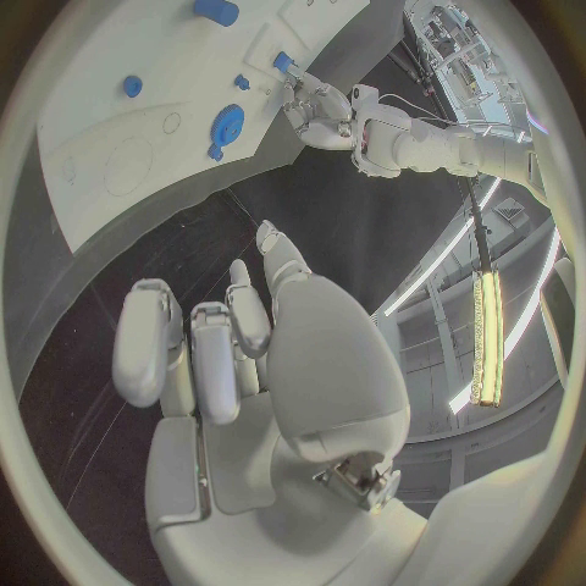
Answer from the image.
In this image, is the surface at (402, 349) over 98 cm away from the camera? Yes.
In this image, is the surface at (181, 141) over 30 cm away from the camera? No.
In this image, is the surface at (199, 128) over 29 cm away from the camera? No.
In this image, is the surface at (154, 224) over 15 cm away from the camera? Yes.
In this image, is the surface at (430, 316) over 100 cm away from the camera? Yes.
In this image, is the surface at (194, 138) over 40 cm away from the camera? No.
